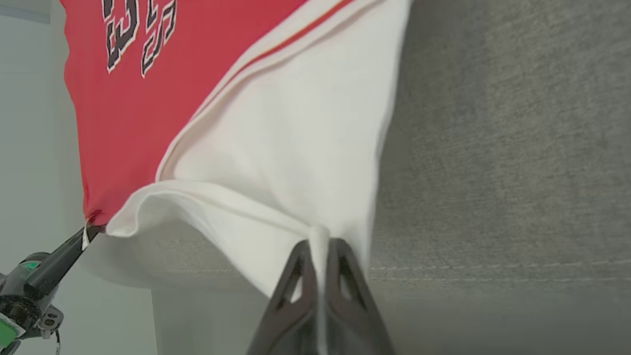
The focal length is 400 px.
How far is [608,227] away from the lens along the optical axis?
109mm

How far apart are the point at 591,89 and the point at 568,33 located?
0.015m

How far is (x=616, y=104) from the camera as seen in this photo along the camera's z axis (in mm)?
98

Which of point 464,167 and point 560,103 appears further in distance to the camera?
point 464,167

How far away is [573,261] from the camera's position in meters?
0.119

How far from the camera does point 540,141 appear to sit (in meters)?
0.113

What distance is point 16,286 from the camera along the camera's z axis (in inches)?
13.75

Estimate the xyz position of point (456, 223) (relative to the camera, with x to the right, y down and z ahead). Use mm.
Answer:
(51, 17, 142)

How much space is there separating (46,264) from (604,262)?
0.430 m

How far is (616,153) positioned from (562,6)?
0.129ft

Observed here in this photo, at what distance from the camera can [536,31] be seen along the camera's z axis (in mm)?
107

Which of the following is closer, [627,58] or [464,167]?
[627,58]

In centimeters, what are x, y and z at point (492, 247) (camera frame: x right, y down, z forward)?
(6.1, 2.4, 13.5)

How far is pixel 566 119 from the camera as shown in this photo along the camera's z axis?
0.107 meters

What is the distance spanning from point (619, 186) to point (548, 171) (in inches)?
0.68

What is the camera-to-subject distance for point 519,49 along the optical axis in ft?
0.363

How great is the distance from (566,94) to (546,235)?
4.3 centimetres

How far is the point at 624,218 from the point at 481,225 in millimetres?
40

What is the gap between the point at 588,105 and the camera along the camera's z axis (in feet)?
0.336

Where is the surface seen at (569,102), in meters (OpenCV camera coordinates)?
(0.066, -0.019, 0.105)
